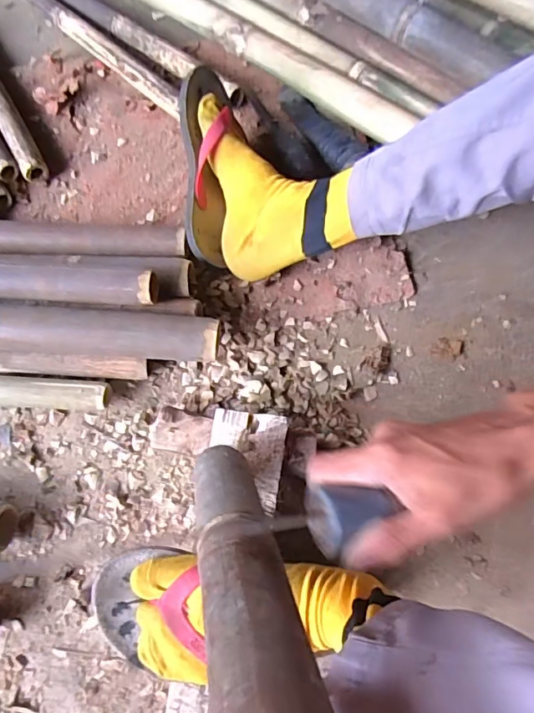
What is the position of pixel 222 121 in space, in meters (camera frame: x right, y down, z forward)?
(-0.050, -0.257, 0.568)

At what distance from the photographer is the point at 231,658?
21.3 cm

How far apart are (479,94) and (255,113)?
1.044 feet

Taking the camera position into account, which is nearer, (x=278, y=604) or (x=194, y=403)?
(x=278, y=604)

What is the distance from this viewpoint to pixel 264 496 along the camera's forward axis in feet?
1.512

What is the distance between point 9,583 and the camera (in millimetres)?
470

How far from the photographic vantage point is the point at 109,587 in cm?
39.3

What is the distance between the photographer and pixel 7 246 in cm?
56.7

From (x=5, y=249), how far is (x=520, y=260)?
1.932 feet

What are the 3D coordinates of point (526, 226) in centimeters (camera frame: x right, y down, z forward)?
(30.3, -15.2, 62.8)

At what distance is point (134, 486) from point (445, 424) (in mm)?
332

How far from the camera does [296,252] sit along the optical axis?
551mm

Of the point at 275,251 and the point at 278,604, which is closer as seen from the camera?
the point at 278,604

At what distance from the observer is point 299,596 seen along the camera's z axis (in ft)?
1.245

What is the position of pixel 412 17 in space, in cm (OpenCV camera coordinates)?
(16.6, -39.0, 61.8)

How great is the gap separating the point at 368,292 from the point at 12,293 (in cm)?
38.6

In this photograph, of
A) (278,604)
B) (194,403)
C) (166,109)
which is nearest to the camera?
(278,604)

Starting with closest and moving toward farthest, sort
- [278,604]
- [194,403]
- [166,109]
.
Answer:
[278,604]
[194,403]
[166,109]

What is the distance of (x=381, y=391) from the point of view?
0.553m

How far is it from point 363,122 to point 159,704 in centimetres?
66.7

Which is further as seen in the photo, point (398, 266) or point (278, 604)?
point (398, 266)

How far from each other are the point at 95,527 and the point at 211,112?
1.516 feet

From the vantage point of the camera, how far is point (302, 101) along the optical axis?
0.688 metres
